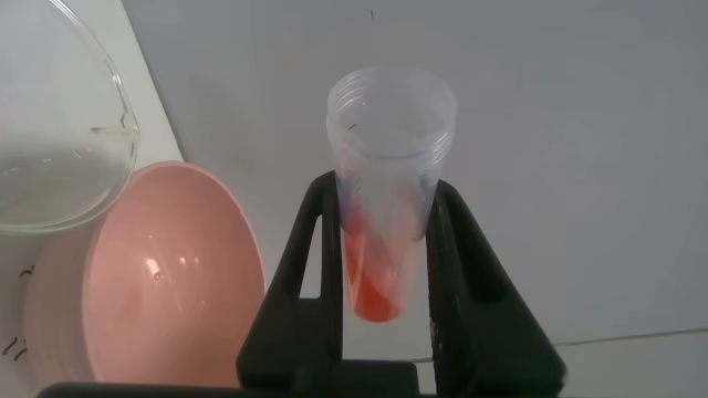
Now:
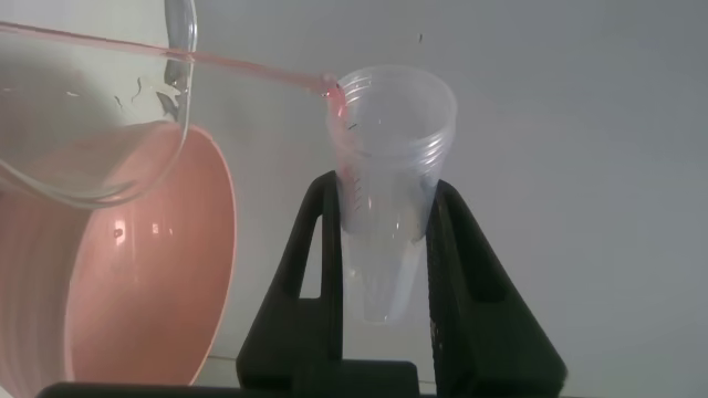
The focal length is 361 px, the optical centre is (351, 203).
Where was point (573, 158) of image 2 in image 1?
[574, 74]
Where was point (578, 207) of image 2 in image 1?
[599, 123]
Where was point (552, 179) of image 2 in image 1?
[559, 104]
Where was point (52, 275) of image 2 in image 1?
[70, 309]
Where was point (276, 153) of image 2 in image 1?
[281, 168]
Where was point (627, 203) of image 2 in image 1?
[658, 101]
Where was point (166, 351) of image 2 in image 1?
[220, 367]
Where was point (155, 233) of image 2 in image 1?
[183, 264]
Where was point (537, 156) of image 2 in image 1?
[533, 86]
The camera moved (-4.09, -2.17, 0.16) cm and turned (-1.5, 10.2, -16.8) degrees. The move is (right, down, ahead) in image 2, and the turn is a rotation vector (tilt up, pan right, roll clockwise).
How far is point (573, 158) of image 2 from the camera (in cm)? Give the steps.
Same point in image 1: (574, 74)
Lens distortion: small
Without the rotation = (574, 74) rotated by (1.5, -10.2, 16.8) degrees = (521, 131)
Disparity in x = 521 - 573 = -52 px
Pixels from centre = 521 - 351 = 170 px
Depth = (focal length × move right - pixels from centre × move ahead) / disparity = (361 × (-4.09) - 170 × 0.16) / (-52) = (-1476.49 - 27.2) / (-52) = -1503.69 / (-52) = 28.9 cm
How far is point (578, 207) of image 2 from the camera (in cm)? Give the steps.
Same point in image 1: (599, 123)
Lens distortion: small
Without the rotation = (599, 123) rotated by (1.5, -10.2, 16.8) degrees = (527, 181)
Disparity in x = 527 - 578 = -51 px
Pixels from centre = 527 - 351 = 176 px
Depth = (focal length × move right - pixels from centre × move ahead) / disparity = (361 × (-4.09) - 176 × 0.16) / (-51) = (-1476.49 - 28.16) / (-51) = -1504.65 / (-51) = 29.5 cm
